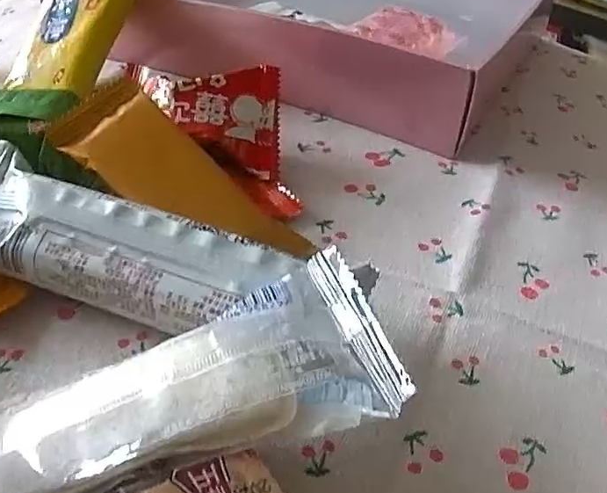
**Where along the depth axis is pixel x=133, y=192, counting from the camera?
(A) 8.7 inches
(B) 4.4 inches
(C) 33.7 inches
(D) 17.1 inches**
A

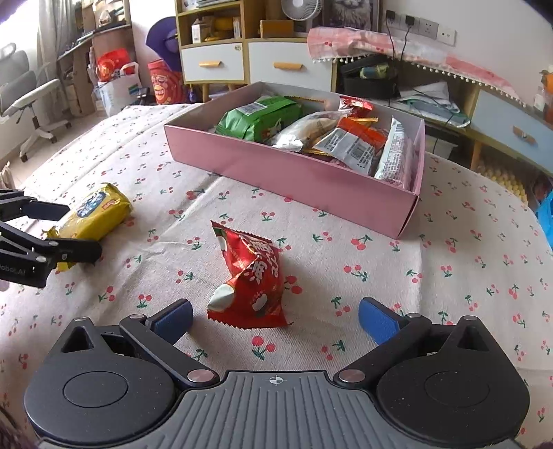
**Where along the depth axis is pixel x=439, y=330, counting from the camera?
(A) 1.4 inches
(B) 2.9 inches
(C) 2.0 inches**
B

